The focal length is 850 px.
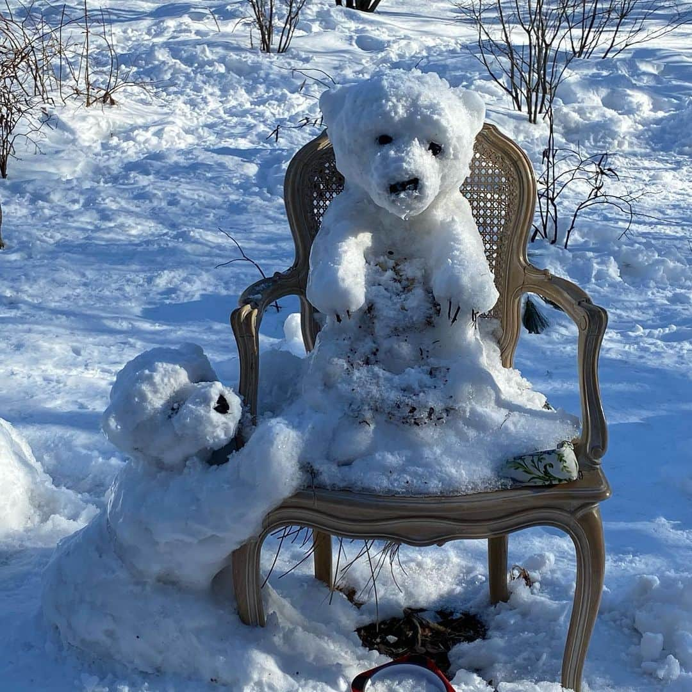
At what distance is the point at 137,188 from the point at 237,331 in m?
2.51

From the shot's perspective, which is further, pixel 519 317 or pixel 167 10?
pixel 167 10

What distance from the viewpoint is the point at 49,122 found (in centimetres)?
448

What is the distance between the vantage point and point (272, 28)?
5414mm

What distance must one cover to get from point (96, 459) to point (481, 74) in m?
3.66

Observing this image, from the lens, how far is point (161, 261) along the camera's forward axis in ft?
11.9

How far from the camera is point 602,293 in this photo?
11.5ft

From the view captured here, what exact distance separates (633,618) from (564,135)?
326 centimetres

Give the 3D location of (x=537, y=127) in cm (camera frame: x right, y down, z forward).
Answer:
(103, -118, 457)

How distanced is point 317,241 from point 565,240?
219 cm

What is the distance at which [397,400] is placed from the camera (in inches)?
64.3

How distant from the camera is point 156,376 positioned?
1654mm

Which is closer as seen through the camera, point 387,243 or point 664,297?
point 387,243

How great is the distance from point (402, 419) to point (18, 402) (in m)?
1.62

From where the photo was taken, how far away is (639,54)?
549cm

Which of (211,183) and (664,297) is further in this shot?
(211,183)

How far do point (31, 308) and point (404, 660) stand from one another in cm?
229

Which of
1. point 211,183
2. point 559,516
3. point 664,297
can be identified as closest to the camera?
point 559,516

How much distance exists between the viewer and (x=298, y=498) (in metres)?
1.59

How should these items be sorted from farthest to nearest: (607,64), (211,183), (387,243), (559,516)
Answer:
(607,64)
(211,183)
(387,243)
(559,516)

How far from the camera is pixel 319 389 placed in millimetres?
1692

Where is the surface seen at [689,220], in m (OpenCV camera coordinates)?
(1.60, -0.58, 3.95)

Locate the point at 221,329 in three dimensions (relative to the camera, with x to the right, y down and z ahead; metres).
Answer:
(-0.48, -0.07, 3.25)
